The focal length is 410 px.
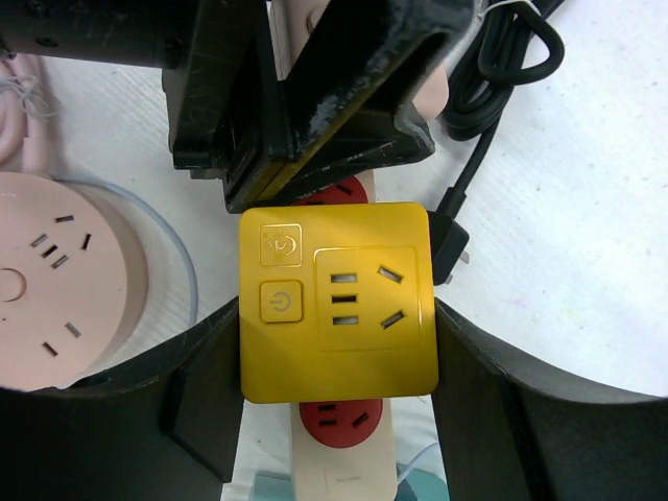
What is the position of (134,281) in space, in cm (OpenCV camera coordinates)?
(-10.0, 1.2, 19.5)

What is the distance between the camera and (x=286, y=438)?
22.8 centimetres

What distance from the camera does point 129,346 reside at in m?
0.21

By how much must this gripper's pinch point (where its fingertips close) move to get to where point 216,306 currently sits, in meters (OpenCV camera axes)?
(-0.066, 0.009, 0.072)

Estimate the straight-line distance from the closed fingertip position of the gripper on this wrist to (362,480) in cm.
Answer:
8.0

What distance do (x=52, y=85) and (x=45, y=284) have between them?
10.4 cm

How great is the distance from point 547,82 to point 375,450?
0.24 m

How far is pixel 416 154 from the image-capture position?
0.16 meters

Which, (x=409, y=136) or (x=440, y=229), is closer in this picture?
(x=409, y=136)

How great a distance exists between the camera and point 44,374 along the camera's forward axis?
181 millimetres

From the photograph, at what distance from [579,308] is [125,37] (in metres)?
0.27

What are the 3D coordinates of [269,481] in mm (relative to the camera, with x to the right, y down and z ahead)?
(-39, 120, 217)

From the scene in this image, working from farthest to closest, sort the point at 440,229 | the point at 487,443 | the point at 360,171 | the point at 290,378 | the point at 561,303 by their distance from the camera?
1. the point at 561,303
2. the point at 440,229
3. the point at 360,171
4. the point at 290,378
5. the point at 487,443

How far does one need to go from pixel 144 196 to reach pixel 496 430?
0.20 m

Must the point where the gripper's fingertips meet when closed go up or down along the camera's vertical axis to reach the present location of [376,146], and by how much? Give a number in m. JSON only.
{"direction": "up", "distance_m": 0.055}

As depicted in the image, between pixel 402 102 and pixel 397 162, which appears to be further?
pixel 397 162

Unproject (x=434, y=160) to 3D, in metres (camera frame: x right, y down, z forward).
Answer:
(0.054, -0.057, 0.242)

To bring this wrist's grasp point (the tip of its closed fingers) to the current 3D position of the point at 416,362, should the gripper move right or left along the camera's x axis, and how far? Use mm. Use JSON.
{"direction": "right", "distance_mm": 23}

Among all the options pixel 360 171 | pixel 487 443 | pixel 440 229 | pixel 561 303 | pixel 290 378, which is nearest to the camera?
pixel 487 443

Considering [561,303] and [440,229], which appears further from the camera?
[561,303]

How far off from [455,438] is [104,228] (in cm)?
17.0

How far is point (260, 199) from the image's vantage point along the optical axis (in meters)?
0.12

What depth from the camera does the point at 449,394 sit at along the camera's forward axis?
11.1 cm

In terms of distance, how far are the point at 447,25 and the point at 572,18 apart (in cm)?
26.6

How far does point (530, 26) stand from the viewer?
0.709ft

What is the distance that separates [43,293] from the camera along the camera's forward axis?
0.18 metres

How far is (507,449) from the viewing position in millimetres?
72
